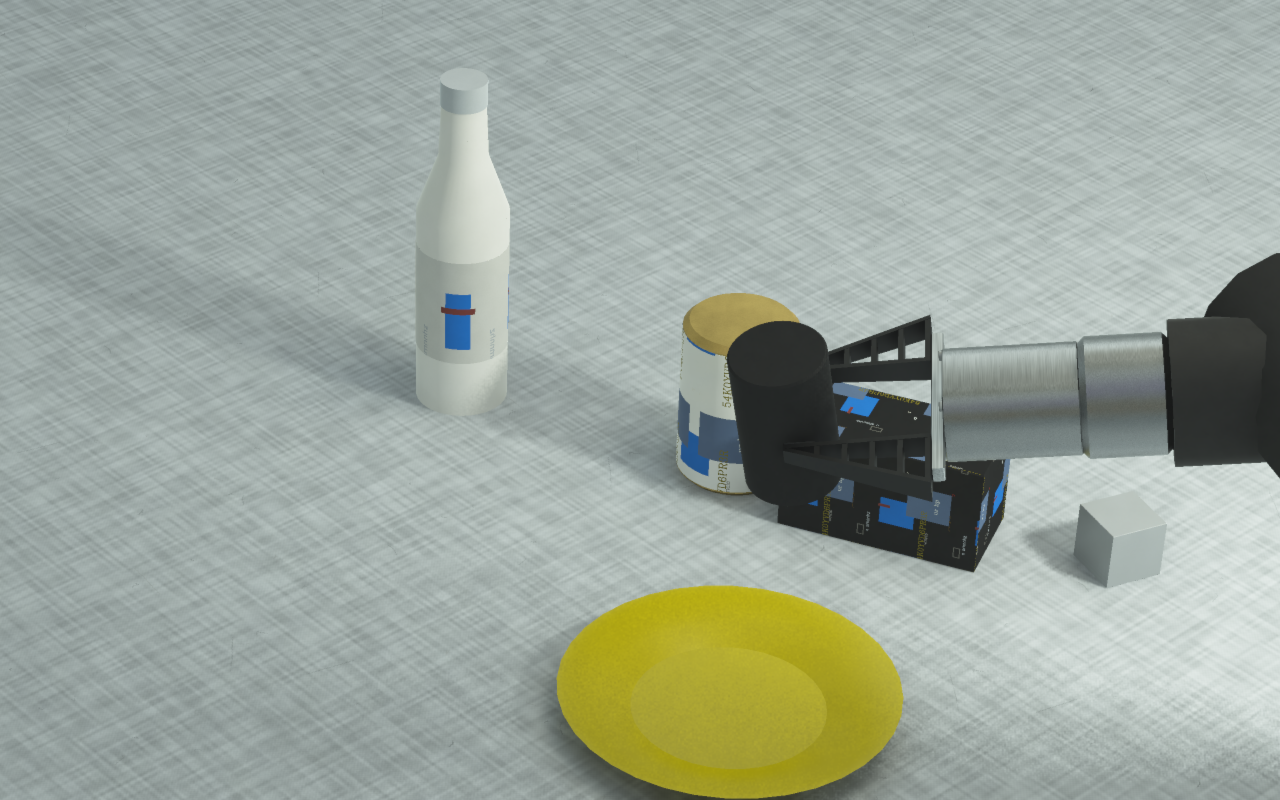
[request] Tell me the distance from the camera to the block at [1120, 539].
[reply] 6.8 ft
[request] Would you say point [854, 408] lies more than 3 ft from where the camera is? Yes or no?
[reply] Yes
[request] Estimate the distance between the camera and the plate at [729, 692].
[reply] 6.5 ft
